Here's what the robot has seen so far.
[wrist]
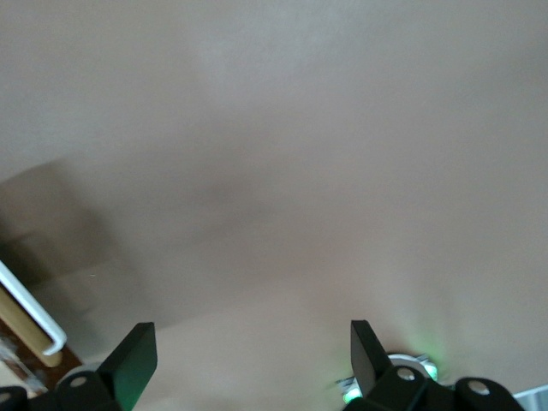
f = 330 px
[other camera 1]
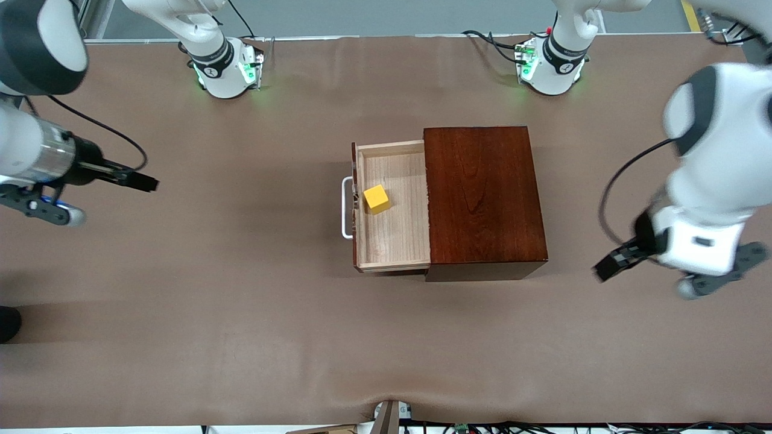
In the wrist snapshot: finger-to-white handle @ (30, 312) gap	43 cm
